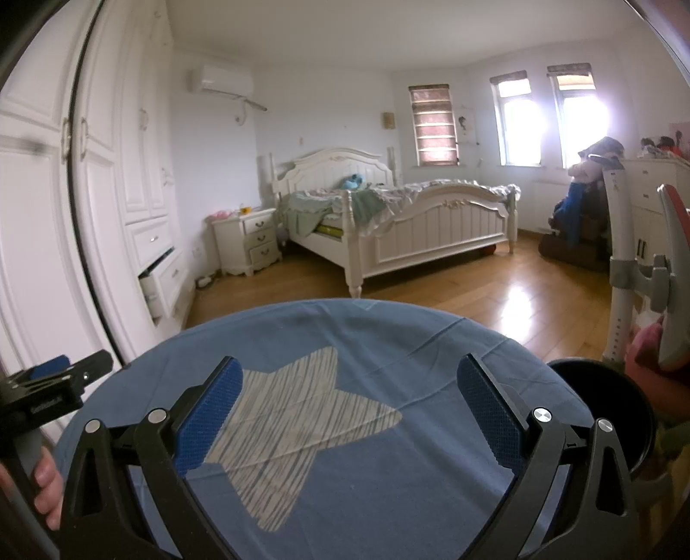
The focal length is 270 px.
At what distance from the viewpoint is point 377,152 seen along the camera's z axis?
3560 mm

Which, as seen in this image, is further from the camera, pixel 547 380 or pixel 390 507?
pixel 547 380

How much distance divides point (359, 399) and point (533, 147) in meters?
3.861

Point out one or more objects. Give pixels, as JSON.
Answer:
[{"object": "black round bin", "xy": [604, 414]}]

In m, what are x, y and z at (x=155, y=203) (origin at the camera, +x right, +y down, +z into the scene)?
(-1.162, -0.505, 1.255)

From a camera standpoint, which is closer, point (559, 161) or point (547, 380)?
point (547, 380)

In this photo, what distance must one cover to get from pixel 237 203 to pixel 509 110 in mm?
3839

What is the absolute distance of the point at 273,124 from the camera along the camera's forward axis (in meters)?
2.853

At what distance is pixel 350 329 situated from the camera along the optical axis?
13.23 inches

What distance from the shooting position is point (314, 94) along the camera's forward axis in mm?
2932

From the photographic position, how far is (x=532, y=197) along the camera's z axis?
8.933 feet

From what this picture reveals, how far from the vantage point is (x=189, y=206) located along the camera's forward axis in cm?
216.7

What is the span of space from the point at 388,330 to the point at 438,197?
1.703m

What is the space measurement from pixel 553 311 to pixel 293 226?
2.434 metres

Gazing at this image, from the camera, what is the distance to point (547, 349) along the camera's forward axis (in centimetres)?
100.6

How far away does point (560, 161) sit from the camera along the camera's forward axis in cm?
215.5

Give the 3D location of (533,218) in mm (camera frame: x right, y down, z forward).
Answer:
(2435, -898, 2790)

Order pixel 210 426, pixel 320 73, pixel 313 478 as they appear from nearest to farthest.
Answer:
1. pixel 210 426
2. pixel 313 478
3. pixel 320 73
